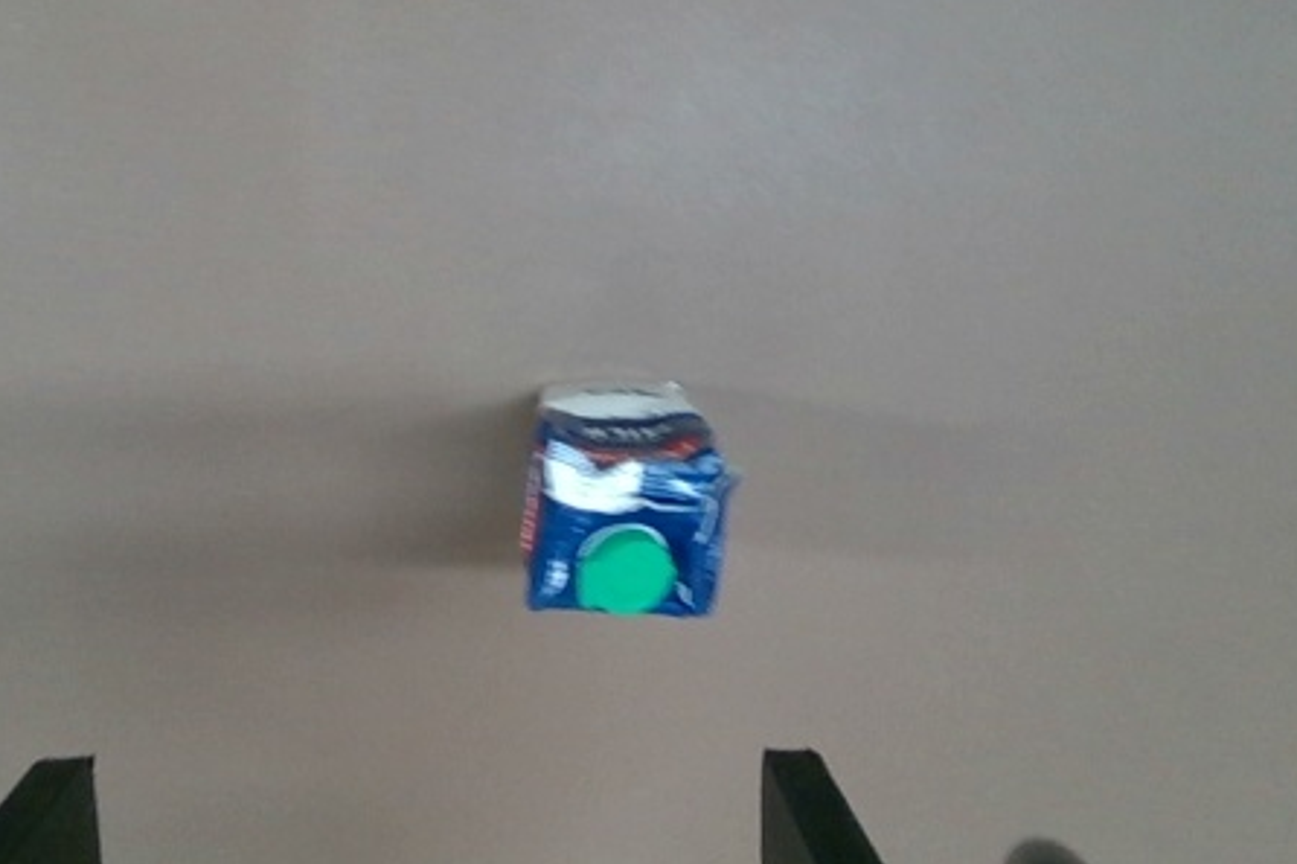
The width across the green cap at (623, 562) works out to 4 centimeters.
